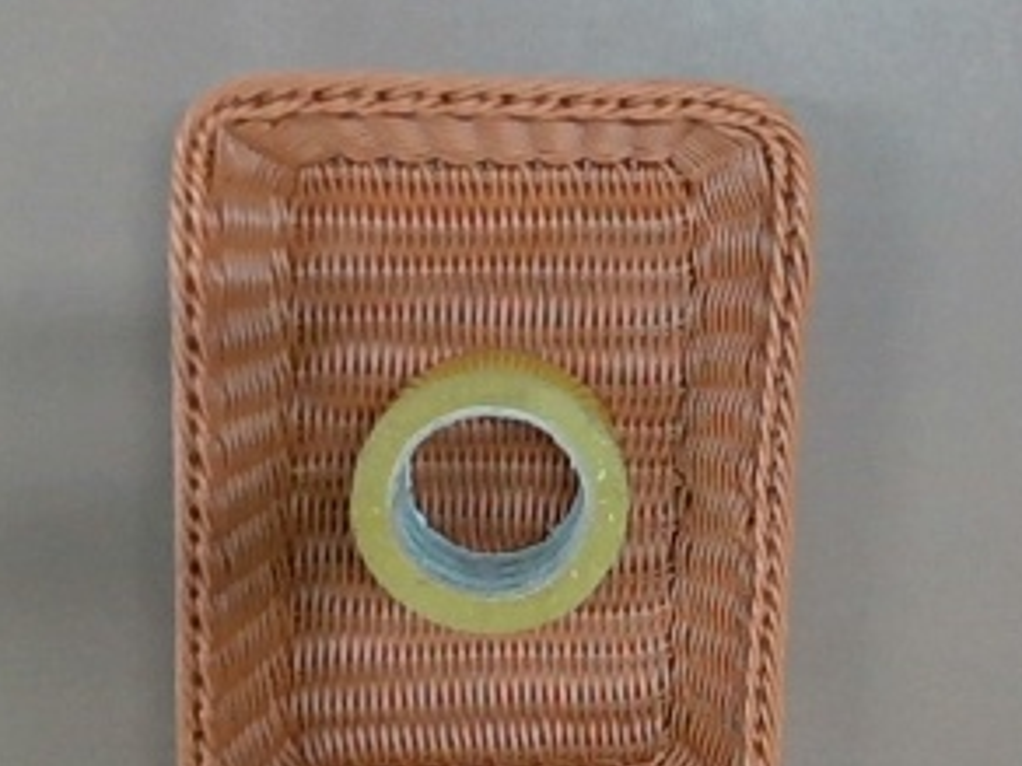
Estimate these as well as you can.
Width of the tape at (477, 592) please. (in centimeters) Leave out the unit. 10.9
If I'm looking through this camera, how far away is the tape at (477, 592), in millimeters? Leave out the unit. 545
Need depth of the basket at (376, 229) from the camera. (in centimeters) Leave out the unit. 57.0
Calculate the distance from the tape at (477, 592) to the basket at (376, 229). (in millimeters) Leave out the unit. 156
